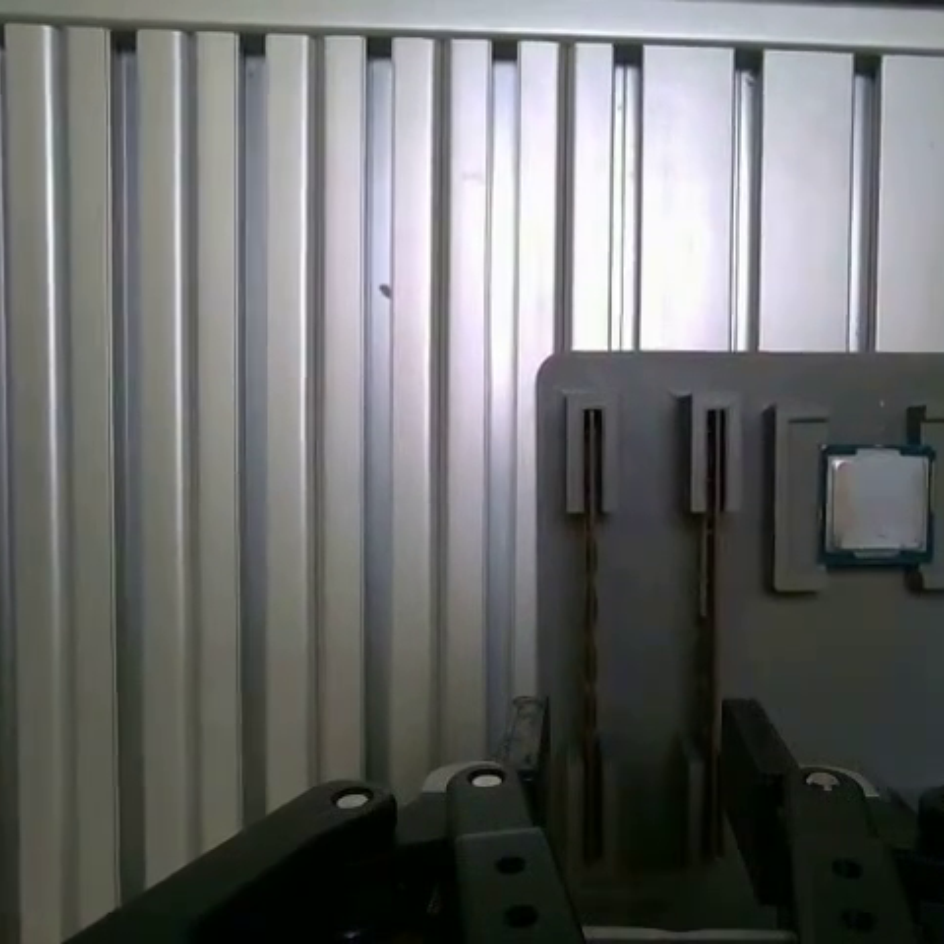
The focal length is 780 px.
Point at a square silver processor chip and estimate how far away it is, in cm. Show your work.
Location: (876, 486)
Opposite edges: (875, 562), (878, 448)
Size in pixels = √((878 − 875)² + (562 − 448)²) = 114 px
Real size ≈ 3.5 cm
Depth = focal length × real size / size in pixels = 780 × 3.5 / 114 = 23.9 cm
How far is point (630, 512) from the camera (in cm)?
24.6
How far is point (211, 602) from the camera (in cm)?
25.0
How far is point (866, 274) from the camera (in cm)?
25.5
